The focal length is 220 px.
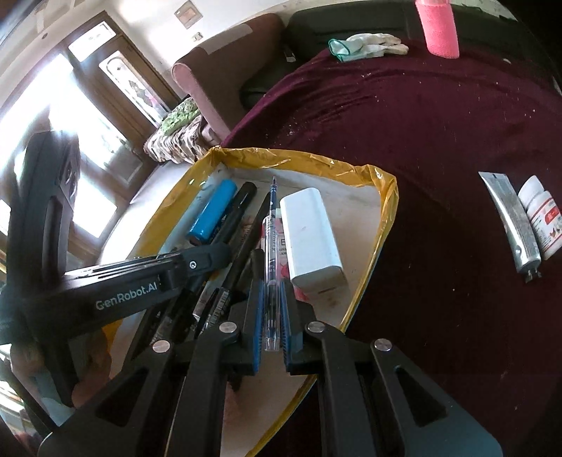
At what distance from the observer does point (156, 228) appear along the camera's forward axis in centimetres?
19.5

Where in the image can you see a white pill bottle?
(542,218)

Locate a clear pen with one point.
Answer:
(271, 246)

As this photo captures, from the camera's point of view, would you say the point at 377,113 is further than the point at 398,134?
Yes

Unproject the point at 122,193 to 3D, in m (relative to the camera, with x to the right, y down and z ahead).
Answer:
(-1.963, -0.493, 2.363)

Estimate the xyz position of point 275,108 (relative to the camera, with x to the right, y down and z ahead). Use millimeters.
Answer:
(8, -182, 284)

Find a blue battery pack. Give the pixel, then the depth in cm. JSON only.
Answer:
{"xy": [212, 214], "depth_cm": 18.9}

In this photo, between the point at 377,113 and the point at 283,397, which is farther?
the point at 377,113

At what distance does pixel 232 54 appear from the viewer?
0.96 meters

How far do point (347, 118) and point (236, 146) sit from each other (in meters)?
0.15

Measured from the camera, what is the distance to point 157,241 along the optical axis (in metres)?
0.20

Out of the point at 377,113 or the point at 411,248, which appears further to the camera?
the point at 377,113

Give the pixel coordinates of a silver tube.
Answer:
[513, 225]

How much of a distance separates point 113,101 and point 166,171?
1.36 m

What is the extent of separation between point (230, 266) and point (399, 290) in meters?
0.12

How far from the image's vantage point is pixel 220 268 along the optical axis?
0.16 metres

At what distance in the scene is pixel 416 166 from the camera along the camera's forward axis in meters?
0.15

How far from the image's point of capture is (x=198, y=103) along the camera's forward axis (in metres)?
1.10

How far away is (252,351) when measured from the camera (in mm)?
68

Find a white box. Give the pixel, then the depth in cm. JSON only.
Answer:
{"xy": [312, 232], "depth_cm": 11.5}

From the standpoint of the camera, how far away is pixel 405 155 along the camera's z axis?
16.4cm

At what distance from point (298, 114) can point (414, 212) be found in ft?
0.68
